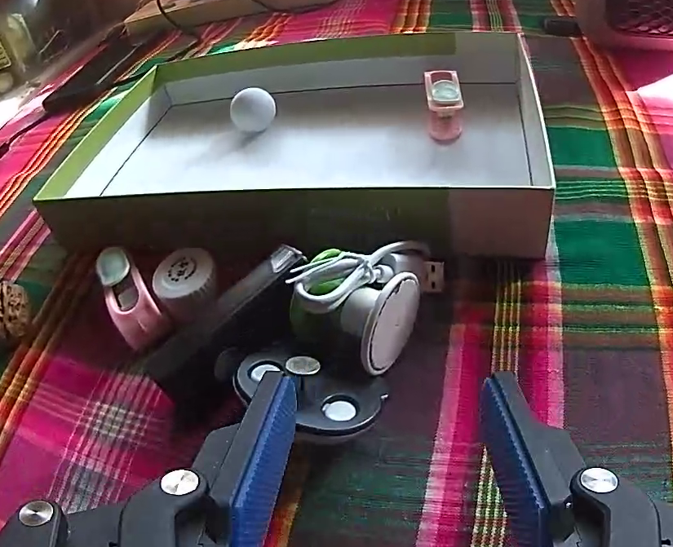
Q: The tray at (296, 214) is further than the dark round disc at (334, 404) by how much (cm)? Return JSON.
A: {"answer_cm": 4.8}
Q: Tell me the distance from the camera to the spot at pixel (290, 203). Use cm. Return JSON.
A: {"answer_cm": 18.7}
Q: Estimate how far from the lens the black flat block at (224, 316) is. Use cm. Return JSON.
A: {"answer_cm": 16.0}
